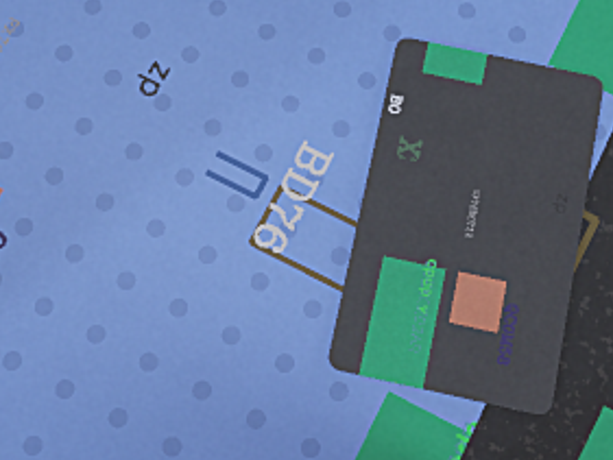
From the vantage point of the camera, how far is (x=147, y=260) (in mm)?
251

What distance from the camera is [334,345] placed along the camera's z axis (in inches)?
9.64

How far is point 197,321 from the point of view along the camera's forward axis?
0.248 m

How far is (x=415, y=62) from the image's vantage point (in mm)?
257

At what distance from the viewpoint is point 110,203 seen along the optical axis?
254 mm

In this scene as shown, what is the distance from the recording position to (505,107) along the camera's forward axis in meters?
0.255

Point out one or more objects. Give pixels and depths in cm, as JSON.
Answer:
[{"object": "card", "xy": [470, 227], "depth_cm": 24.9}]

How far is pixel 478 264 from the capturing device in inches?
9.74
